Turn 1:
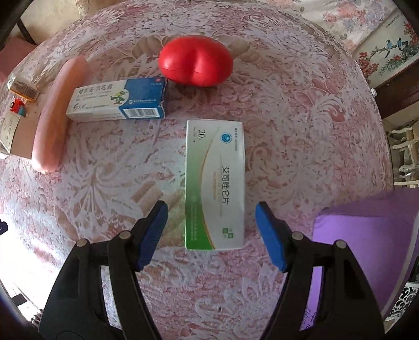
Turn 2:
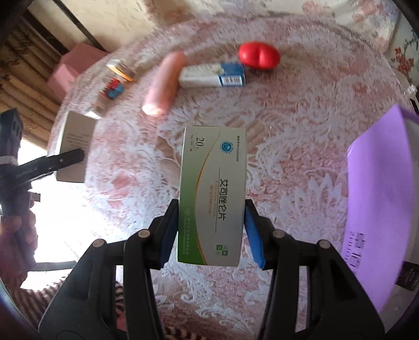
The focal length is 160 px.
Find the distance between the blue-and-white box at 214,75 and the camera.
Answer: The camera is 24.2 centimetres from the blue-and-white box at 214,75.
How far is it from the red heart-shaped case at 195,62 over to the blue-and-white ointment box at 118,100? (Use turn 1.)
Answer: Best guess: 9.0 centimetres.
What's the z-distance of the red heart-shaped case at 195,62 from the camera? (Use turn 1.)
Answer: 13.9 centimetres.
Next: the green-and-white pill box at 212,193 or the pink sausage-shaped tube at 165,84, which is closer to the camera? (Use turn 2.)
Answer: The green-and-white pill box is in front.
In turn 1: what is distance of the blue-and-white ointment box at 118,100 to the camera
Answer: About 14.0 centimetres from the camera.
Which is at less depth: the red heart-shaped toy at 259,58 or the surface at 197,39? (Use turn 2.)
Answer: Should be the red heart-shaped toy at 259,58.
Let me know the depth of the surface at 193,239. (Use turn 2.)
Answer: Estimated at 10.5 centimetres.
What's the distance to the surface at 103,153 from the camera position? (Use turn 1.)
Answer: That's 15.3 centimetres.
